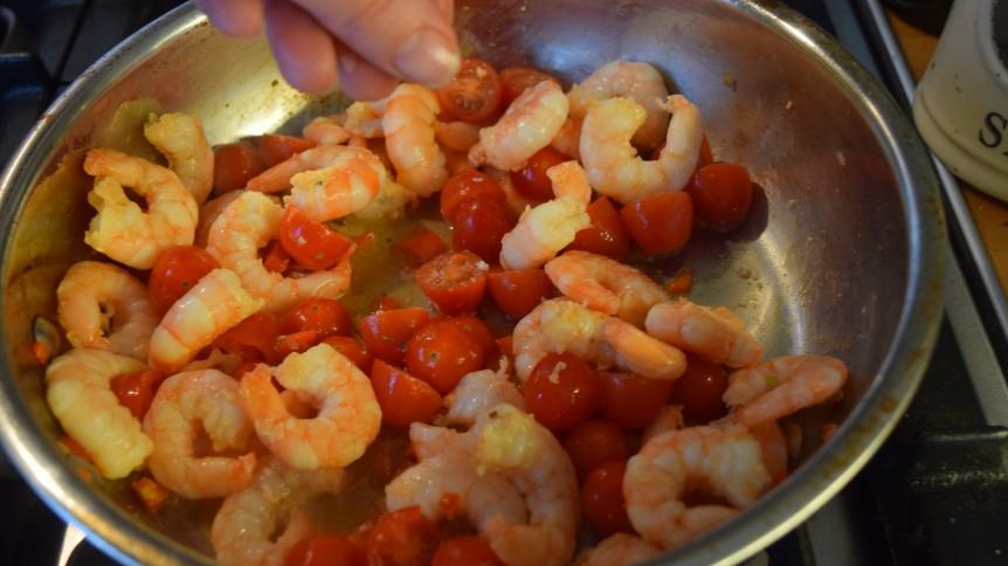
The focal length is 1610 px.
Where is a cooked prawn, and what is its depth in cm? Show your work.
Location: (591, 342)
Edge pixels: (516, 328), (685, 358)
Span in pixels = sqrt((685 - 516)^2 + (358 - 328)^2) = 172 px
Physical span ≈ 5.0 cm
Distance = focal length * physical span / span in pixels = 1610 * 5.0 / 172 = 46.8 cm
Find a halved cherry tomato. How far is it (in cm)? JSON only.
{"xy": [401, 552], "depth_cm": 42.9}
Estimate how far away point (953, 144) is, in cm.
51.7
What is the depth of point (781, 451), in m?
0.432
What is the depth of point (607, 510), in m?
0.439
